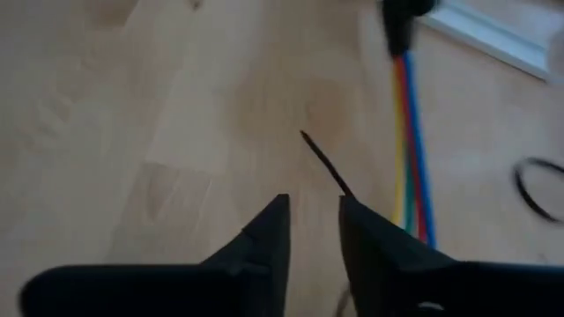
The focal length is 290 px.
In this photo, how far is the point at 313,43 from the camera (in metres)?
0.238

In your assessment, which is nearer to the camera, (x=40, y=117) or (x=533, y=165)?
(x=40, y=117)

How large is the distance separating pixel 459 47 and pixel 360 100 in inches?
6.22

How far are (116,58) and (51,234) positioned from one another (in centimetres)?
11.3

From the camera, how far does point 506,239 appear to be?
0.200m

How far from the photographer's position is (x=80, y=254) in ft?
0.433

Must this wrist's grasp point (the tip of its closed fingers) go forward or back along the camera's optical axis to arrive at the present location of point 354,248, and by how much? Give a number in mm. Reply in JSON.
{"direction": "back", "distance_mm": 26}

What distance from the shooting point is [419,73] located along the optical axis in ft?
0.845

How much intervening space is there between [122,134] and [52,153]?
0.113ft

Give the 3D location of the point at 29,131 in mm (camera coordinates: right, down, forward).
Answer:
(-134, -15, 151)

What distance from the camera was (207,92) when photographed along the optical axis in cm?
19.1

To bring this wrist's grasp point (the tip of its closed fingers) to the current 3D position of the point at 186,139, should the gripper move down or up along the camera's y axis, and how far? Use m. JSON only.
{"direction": "up", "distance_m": 0.031}

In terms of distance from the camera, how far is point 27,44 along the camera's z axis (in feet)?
0.566

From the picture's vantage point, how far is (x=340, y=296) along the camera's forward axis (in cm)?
15.4

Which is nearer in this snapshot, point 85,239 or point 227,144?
point 85,239

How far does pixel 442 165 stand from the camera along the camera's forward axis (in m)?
0.216

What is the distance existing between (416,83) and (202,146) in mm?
193

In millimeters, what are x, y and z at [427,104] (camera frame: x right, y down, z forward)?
(124, -48, 243)

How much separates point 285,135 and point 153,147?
3.18 inches

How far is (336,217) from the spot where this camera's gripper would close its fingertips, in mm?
70

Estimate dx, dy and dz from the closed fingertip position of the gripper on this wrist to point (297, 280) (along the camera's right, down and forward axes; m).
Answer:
(-0.002, 0.045, 0.043)

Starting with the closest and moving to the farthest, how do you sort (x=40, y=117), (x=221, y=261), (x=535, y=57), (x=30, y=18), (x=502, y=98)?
(x=221, y=261) < (x=40, y=117) < (x=30, y=18) < (x=502, y=98) < (x=535, y=57)

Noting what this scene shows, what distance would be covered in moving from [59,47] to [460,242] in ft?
0.938

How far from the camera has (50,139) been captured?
15.2 centimetres

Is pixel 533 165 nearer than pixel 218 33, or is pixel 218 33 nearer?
pixel 218 33

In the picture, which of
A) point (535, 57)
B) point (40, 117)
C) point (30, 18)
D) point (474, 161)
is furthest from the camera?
point (535, 57)

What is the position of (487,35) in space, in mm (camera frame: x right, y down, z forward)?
(221, -134, 304)
